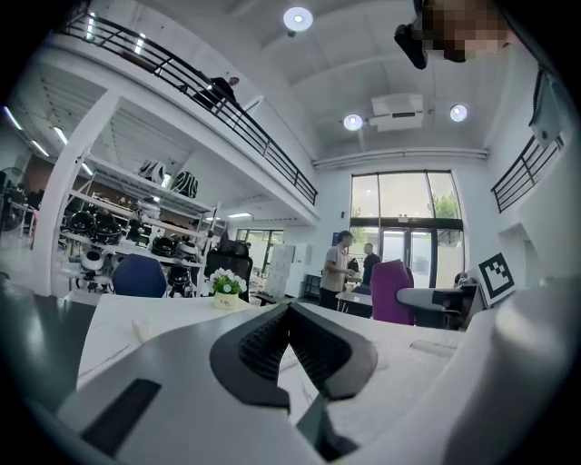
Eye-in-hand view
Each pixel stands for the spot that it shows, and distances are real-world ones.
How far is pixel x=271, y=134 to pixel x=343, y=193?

2.81 m

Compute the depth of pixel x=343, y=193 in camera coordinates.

4.25 m

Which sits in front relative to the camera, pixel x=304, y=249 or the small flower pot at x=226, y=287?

the small flower pot at x=226, y=287

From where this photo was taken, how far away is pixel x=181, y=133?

1.31 m

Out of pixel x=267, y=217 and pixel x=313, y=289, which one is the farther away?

pixel x=267, y=217

